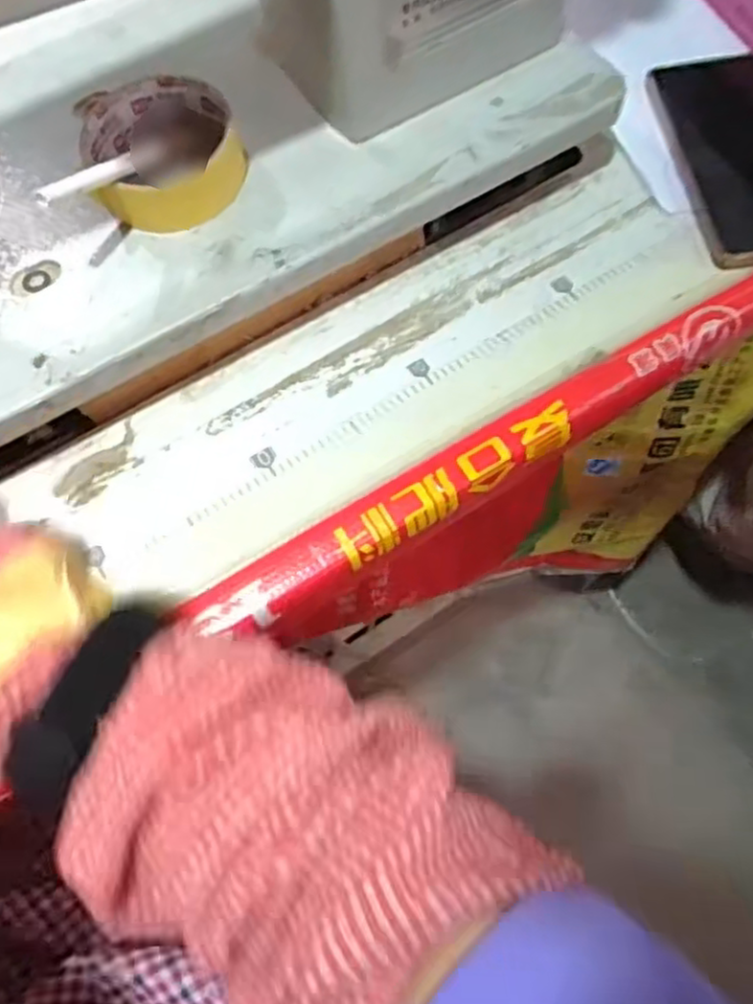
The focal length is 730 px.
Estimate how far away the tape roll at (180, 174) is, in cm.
39.1
